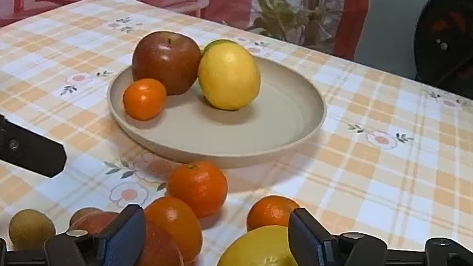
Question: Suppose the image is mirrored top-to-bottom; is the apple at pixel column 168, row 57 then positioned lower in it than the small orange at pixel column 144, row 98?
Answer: Yes

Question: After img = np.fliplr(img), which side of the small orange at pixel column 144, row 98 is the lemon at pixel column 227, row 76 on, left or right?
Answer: Left

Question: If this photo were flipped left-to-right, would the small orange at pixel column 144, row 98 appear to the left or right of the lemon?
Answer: Right

